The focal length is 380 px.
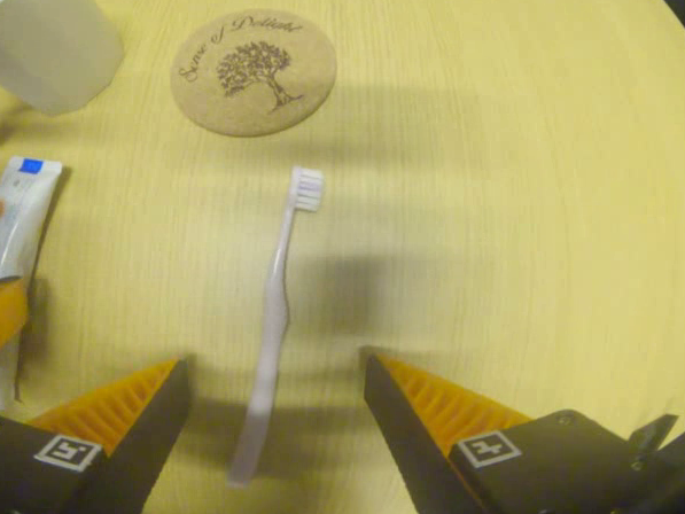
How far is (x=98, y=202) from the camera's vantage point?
6.80 inches

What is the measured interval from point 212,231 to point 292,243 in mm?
40

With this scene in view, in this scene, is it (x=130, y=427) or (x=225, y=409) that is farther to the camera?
(x=225, y=409)

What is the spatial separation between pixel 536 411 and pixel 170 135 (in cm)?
26.6

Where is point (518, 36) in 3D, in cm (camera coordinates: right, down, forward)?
(13.3, -16.6, 20.1)

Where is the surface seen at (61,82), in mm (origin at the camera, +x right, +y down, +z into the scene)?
(-151, -110, 144)

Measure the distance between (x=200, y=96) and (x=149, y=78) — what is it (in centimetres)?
4.3

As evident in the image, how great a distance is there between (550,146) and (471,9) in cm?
12.5

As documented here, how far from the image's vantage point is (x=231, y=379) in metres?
0.169

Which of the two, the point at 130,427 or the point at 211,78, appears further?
the point at 211,78

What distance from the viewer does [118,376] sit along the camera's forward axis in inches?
6.47

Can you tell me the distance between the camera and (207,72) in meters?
0.180

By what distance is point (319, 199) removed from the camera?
180 mm

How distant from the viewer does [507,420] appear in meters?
0.103

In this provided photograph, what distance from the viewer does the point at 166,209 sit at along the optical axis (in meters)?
0.175

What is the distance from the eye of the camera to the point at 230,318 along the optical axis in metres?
0.172

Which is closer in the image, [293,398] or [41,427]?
[41,427]

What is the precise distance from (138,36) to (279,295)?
0.212 metres

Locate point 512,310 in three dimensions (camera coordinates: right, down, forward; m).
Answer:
(0.088, 0.031, 0.179)

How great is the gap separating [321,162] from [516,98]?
13.0 centimetres

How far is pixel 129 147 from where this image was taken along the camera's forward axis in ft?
0.580
